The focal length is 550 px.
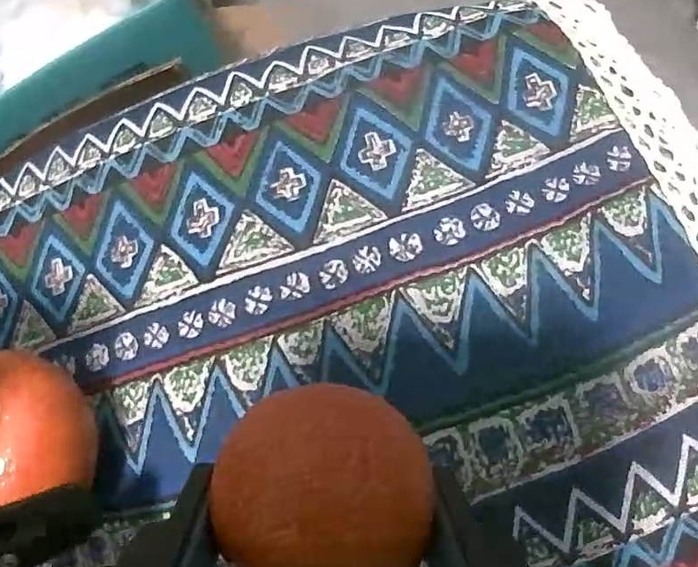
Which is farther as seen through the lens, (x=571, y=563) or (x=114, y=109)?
(x=114, y=109)

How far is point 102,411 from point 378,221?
0.127 metres

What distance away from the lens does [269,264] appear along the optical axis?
0.659 ft

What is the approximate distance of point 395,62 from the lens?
0.212m

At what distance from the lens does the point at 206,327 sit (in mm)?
195

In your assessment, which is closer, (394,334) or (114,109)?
(394,334)

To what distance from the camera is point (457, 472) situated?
6.13 inches

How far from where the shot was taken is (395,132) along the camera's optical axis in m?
0.206

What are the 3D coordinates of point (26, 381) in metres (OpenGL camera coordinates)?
(-0.102, -0.029, -0.148)

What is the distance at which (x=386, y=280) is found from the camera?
189mm

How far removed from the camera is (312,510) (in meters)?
0.087

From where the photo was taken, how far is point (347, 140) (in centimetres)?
20.9

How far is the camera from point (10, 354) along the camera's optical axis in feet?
0.514

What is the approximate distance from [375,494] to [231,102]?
7.14 inches

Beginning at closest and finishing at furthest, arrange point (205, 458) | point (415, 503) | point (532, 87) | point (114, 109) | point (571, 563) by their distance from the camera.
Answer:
point (415, 503) < point (571, 563) < point (205, 458) < point (532, 87) < point (114, 109)

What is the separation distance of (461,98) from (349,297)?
0.304 ft

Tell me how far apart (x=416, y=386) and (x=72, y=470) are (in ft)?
0.373

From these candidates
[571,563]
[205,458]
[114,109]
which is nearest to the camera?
[571,563]

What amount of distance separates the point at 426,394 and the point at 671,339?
0.082 m

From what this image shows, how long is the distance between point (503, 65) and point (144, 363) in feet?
0.602

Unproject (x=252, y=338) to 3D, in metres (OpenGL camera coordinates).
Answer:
(-0.034, -0.019, -0.191)

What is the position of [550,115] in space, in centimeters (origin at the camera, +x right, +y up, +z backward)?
(7.8, 6.7, -19.5)

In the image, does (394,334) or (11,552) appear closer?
(11,552)
